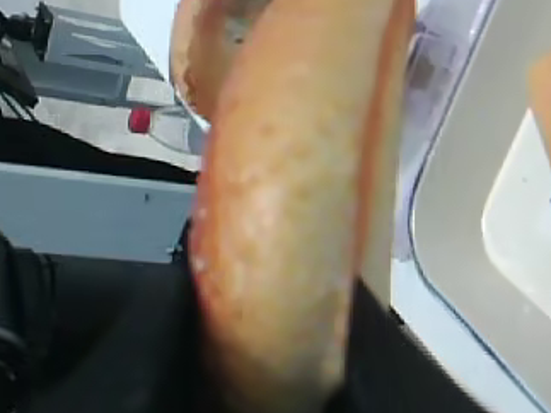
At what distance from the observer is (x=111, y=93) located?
1433 mm

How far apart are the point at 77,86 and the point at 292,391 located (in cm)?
134.1

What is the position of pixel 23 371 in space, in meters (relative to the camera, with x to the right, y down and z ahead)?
(-0.119, 0.077, 0.396)

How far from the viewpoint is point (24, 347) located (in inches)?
15.51

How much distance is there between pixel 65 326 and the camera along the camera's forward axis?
0.416 m

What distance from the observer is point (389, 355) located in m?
0.093

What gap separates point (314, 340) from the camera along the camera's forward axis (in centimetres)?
9.9

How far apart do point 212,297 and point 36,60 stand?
1.268 m

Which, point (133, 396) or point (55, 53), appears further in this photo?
point (55, 53)

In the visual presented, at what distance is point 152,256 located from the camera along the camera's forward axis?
104.7cm

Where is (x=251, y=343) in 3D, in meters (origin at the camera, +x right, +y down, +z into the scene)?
(-0.003, 0.016, 0.100)

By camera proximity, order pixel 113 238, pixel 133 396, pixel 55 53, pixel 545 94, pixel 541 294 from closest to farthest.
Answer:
pixel 133 396 → pixel 545 94 → pixel 541 294 → pixel 113 238 → pixel 55 53

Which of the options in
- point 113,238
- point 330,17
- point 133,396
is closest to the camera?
point 133,396

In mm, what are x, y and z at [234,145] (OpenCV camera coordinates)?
(-5, -8, 104)

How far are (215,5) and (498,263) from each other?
13.4 cm

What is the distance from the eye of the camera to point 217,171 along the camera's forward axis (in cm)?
10.6

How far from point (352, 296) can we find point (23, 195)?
898 mm

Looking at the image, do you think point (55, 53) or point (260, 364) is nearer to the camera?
point (260, 364)

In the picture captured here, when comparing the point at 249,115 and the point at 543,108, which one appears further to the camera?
the point at 543,108

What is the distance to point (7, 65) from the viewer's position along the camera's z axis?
48.52 inches

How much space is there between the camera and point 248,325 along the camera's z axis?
0.100m

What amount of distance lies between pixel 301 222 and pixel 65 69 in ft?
4.259
